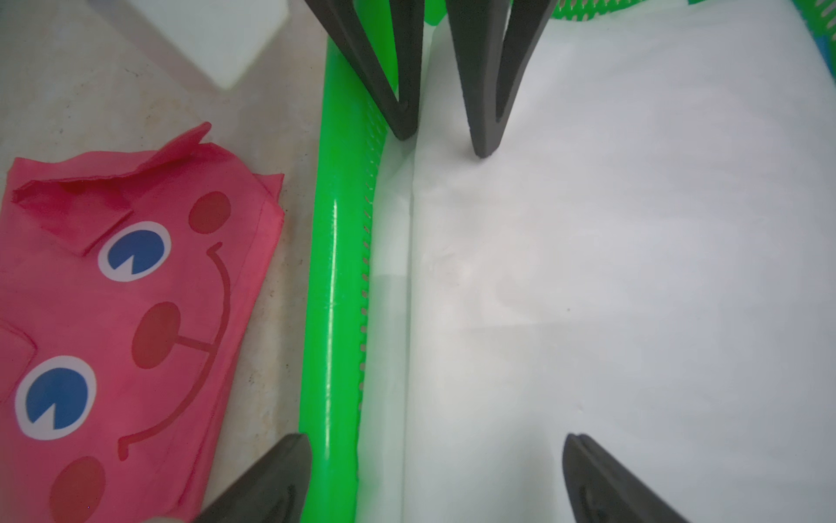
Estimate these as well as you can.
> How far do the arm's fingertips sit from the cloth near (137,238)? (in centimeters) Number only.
25.1
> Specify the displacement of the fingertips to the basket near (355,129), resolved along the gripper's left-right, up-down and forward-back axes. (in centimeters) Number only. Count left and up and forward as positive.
(3.3, 8.3, 8.7)
